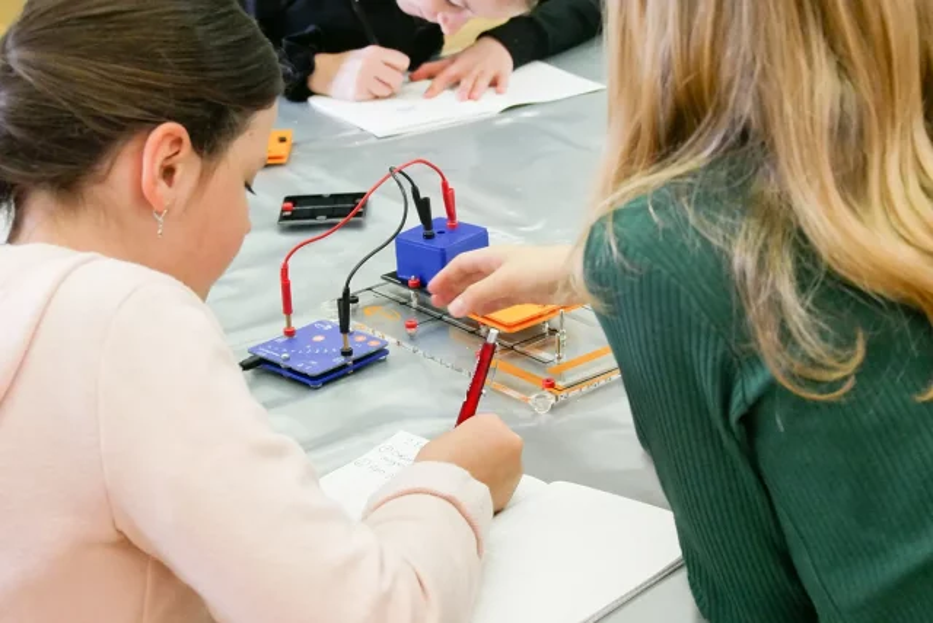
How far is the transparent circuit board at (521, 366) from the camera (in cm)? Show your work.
Endpoints: (351, 320), (619, 371)
True span ~ 25.1 cm
Apparent span = sqrt((619 - 351)**2 + (371 - 320)**2) = 273 px
Focal length ~ 2360 px
Distance = focal length * true span / apparent span = 2360 * 25.1 / 273 = 217.0 cm
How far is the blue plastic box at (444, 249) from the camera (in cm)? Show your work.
Endpoints: (399, 279), (480, 226)
True span ~ 9.3 cm
Apparent span = sqrt((480 - 399)**2 + (279 - 226)**2) = 97 px
Distance = focal length * true span / apparent span = 2360 * 9.3 / 97 = 226.3 cm
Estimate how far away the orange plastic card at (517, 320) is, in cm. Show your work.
Endpoints: (469, 317), (578, 305)
True span ~ 10.0 cm
Apparent span = sqrt((578 - 469)**2 + (317 - 305)**2) = 110 px
Distance = focal length * true span / apparent span = 2360 * 10.0 / 110 = 214.5 cm
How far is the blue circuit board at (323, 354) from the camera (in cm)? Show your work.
Endpoints: (241, 366), (387, 348)
True span ~ 13.6 cm
Apparent span = sqrt((387 - 241)**2 + (366 - 348)**2) = 147 px
Distance = focal length * true span / apparent span = 2360 * 13.6 / 147 = 218.3 cm
